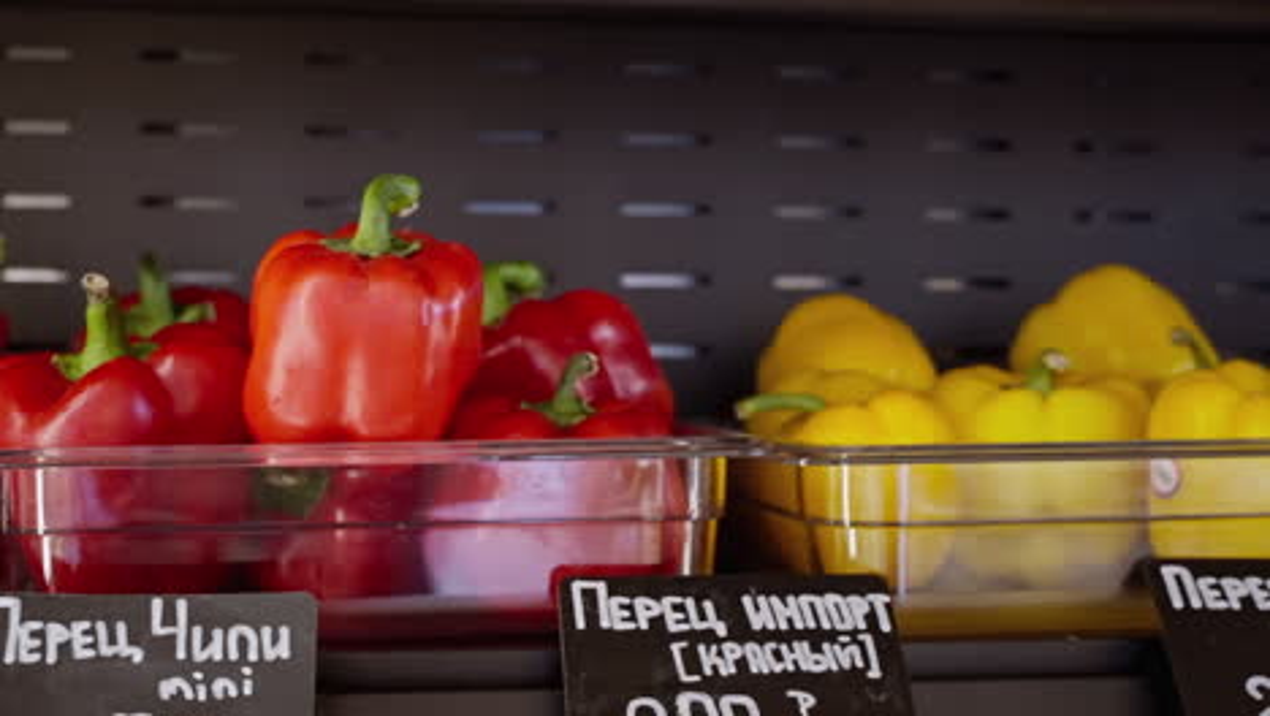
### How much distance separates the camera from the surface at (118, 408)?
approximately 84.6 cm

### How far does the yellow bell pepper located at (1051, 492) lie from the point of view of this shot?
approximately 87.3 cm

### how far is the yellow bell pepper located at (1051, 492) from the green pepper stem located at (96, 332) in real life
approximately 35.8 cm

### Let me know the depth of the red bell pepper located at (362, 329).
approximately 86.3 cm

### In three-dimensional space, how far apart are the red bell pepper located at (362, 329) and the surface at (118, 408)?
approximately 9.2 cm

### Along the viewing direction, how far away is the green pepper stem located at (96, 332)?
approximately 87.1 cm

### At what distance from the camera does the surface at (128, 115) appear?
approximately 111.4 cm

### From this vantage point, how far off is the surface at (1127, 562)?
approximately 88.0 cm

